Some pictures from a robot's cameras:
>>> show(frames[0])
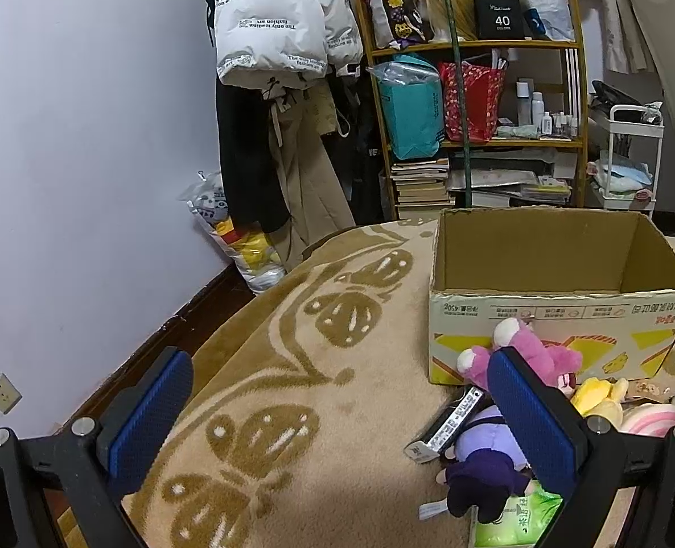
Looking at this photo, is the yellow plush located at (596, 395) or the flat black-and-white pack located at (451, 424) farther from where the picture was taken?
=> The flat black-and-white pack
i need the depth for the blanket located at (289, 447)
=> About 291 mm
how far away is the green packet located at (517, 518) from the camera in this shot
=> About 168 mm
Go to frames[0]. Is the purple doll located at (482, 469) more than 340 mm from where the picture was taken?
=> Nope
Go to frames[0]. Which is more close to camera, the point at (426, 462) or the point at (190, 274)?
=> The point at (426, 462)
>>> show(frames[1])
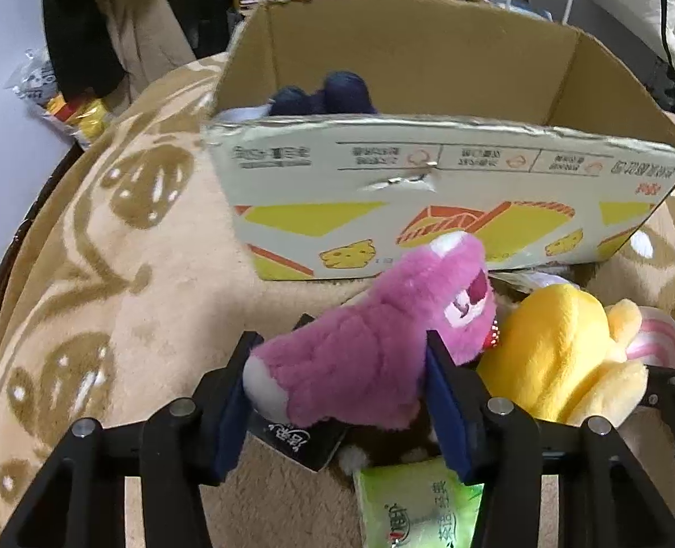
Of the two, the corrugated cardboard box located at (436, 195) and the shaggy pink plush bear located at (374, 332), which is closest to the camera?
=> The shaggy pink plush bear
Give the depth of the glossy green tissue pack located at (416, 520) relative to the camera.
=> About 116 mm
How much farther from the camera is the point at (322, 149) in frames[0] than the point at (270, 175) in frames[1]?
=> 951 mm
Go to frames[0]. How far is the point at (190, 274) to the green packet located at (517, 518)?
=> About 1200 mm
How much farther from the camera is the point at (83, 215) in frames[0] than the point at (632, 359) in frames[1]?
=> 688 mm
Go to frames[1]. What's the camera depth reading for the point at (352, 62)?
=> About 213 mm
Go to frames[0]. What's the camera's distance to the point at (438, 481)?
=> About 231 mm
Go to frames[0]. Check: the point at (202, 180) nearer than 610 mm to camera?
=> Nope
